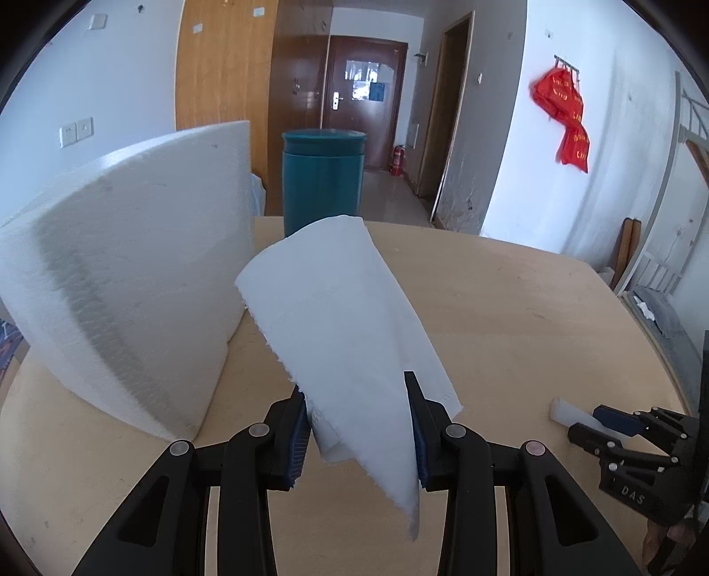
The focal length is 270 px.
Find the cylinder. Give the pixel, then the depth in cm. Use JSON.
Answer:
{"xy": [565, 410], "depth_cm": 17.7}

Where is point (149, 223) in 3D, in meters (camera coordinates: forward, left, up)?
(0.090, 0.090, 0.037)

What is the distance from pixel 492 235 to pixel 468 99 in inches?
42.59

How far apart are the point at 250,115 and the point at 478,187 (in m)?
1.402

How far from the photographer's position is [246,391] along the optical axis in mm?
179

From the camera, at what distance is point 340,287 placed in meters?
0.098

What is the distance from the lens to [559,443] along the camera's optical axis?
0.157 m

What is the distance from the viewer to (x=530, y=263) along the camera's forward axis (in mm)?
375

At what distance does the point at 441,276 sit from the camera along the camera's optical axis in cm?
31.1

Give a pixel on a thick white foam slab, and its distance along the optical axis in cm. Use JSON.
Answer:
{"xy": [124, 288], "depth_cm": 8.1}

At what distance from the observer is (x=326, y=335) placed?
0.299ft

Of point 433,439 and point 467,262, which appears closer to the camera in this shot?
point 433,439

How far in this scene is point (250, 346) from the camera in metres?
0.210

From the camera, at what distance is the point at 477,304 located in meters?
0.280

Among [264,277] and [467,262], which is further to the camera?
[467,262]

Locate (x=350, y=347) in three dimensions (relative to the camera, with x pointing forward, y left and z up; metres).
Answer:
(0.090, 0.002, -0.013)

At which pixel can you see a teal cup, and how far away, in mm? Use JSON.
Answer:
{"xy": [324, 182], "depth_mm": 233}

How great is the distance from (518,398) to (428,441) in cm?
16.7

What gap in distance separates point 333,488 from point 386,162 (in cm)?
406.7

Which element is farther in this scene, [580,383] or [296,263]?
[580,383]

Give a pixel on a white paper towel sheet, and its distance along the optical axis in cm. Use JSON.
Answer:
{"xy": [337, 310], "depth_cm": 9.4}
